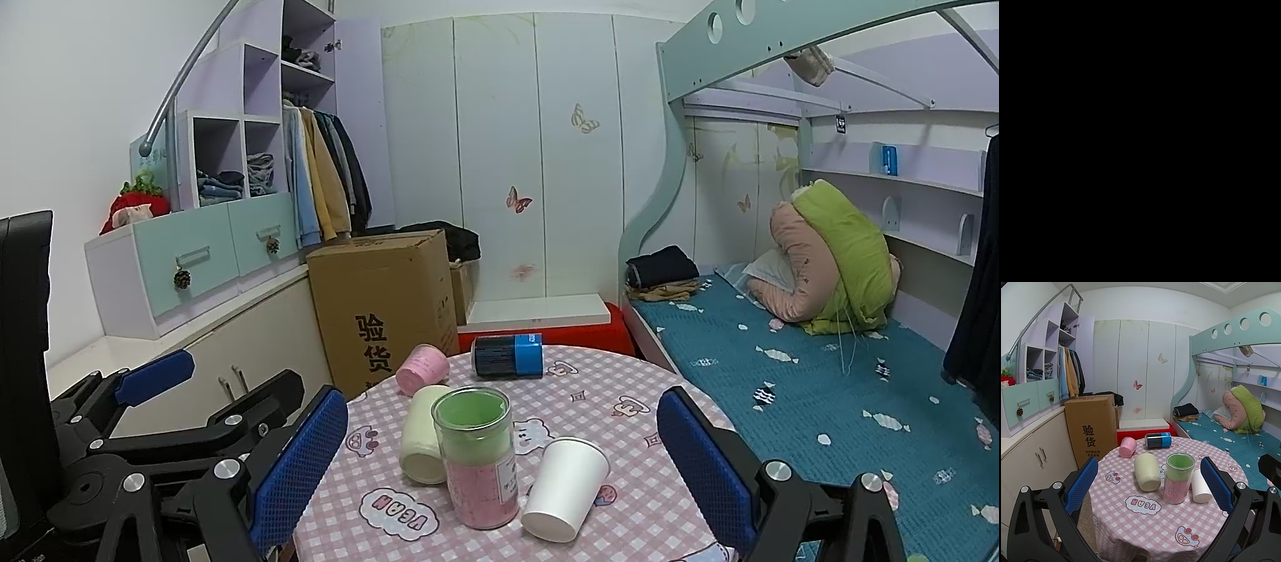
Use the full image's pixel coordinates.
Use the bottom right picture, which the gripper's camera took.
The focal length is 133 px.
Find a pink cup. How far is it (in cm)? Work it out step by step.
Location: (1128, 446)
Opposite edges: (1123, 457), (1131, 437)
Span in pixels = sqrt((1131 - 1123)**2 + (457 - 437)**2) = 22 px
Physical span ~ 8.9 cm
Distance = focal length * physical span / span in pixels = 133 * 8.9 / 22 = 53.8 cm
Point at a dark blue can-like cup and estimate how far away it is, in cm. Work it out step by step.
Location: (1158, 440)
Opposite edges: (1144, 441), (1171, 439)
Span in pixels = sqrt((1171 - 1144)**2 + (441 - 439)**2) = 27 px
Physical span ~ 11.8 cm
Distance = focal length * physical span / span in pixels = 133 * 11.8 / 27 = 58.1 cm
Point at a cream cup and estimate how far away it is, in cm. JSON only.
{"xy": [1147, 472], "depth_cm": 34.4}
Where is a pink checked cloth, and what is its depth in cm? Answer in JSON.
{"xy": [1149, 525], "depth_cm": 24.0}
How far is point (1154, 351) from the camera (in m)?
1.66
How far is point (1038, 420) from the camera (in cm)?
72.4
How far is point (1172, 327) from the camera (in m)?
1.56
